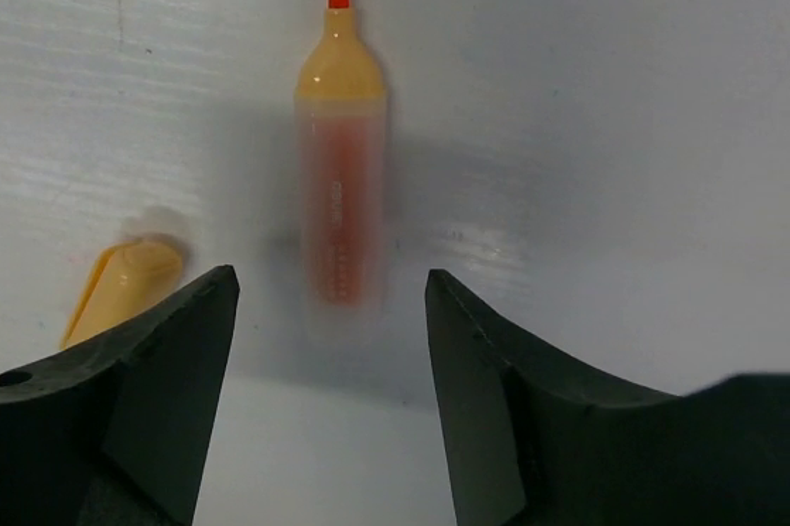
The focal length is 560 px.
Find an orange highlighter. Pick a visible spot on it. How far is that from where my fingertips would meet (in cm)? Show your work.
Where the fingertips would meet: pixel (328, 282), depth ≈ 14.9 cm
Orange highlighter: pixel (339, 98), depth ≈ 13.9 cm
Ahead = object depth − fingertip depth = 13.9 − 14.9 = -1.0 cm
Right of the fingertips ≈ 0.3 cm
Down from the fingertips ≈ -4.7 cm
Distance = √(ahead² + right² + down²) = √((-1.0)² + 0.3² + (-4.7)²) = 4.8 cm
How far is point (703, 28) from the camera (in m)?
0.15
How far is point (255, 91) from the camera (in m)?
0.15
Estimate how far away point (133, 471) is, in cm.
8.1
